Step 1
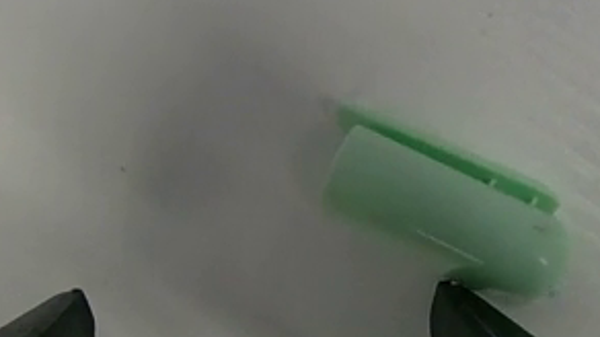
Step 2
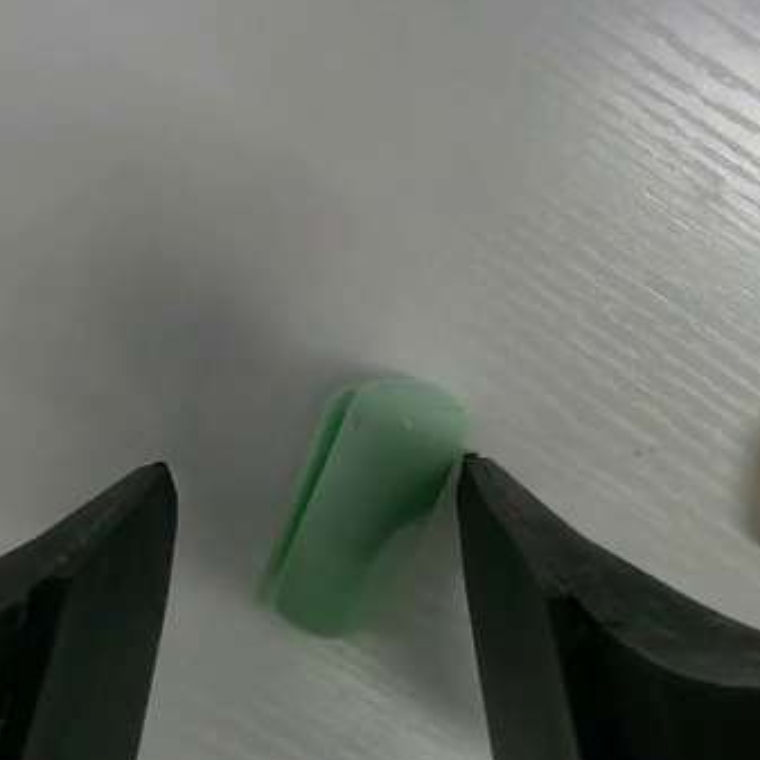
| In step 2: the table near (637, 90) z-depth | 13.5 cm. |
